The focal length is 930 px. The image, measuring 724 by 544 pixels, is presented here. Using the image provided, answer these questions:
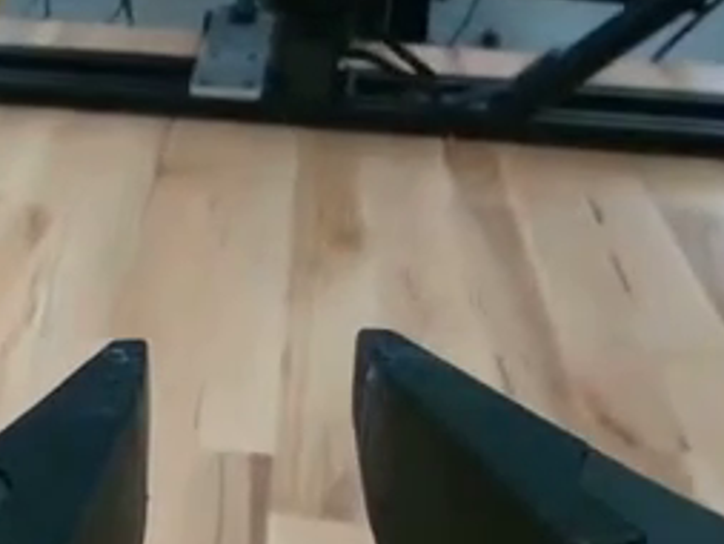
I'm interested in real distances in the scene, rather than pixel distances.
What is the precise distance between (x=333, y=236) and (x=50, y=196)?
0.175 meters

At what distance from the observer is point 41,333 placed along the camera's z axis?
0.443 metres

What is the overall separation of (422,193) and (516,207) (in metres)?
0.058

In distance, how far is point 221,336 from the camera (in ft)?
1.509

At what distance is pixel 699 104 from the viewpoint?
72.8 cm

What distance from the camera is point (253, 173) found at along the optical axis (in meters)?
0.603

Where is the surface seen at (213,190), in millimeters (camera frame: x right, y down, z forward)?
(-94, -51, 579)

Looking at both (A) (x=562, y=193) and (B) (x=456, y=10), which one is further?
(B) (x=456, y=10)

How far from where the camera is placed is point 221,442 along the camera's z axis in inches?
15.77

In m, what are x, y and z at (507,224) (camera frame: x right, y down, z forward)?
(0.084, -0.029, 0.583)

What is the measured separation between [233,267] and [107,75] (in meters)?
0.250

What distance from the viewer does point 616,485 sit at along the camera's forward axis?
0.249 feet

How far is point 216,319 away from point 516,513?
1.338 feet

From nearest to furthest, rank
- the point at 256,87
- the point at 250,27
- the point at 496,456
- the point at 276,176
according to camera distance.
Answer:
the point at 496,456, the point at 276,176, the point at 256,87, the point at 250,27

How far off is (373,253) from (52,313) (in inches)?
7.27

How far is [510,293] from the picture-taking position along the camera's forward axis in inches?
20.62

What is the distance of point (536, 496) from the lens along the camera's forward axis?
0.072 m

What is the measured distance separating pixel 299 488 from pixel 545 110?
38.9 cm

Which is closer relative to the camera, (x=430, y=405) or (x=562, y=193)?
(x=430, y=405)

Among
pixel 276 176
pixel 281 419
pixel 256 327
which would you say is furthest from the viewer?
pixel 276 176

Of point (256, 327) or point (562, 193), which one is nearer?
point (256, 327)

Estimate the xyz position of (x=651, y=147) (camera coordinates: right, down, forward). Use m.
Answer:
(0.194, -0.087, 0.685)

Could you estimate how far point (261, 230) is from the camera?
1.794ft
